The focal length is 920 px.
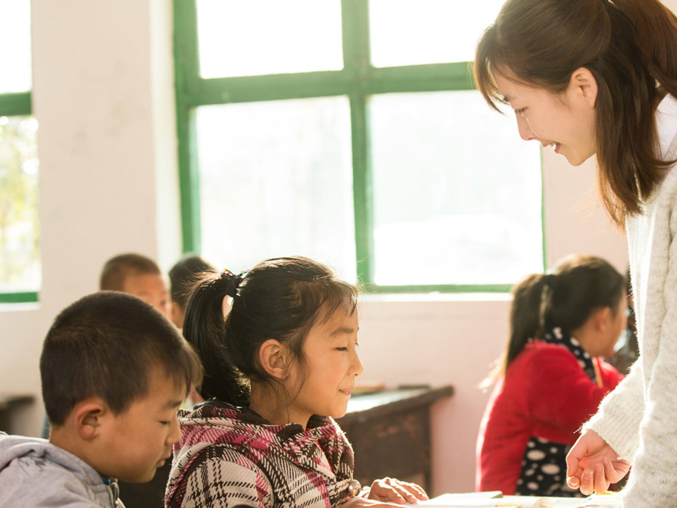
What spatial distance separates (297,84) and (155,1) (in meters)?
0.66

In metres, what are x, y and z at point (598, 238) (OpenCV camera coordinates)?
(0.90, -0.05, 3.18)

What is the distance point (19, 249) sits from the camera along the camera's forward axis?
4107 mm

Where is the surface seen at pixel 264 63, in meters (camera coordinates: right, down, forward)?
(-0.30, -0.78, 3.77)

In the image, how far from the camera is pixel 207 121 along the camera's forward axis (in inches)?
151

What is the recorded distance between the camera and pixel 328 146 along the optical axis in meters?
3.68

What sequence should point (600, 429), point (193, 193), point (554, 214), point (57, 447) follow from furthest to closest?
point (193, 193) → point (554, 214) → point (600, 429) → point (57, 447)

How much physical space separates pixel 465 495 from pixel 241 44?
261 centimetres

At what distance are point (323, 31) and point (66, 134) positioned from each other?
1129 millimetres

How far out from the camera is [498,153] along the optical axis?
3.49 m

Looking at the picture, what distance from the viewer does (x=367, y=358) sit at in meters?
3.54

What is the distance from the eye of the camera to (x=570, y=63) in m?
1.18

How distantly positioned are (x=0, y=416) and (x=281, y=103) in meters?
1.70

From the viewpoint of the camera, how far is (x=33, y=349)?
154 inches

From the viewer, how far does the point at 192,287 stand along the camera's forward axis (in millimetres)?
1567

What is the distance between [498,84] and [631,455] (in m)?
0.61

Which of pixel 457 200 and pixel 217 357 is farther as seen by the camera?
pixel 457 200

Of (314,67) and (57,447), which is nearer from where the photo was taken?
(57,447)

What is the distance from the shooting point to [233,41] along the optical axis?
3.80 metres

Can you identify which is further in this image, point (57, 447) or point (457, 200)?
point (457, 200)

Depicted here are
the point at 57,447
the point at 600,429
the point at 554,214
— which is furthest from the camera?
the point at 554,214

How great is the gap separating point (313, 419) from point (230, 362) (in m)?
0.19

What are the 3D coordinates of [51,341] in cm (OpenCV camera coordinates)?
(-36, 11, 117)
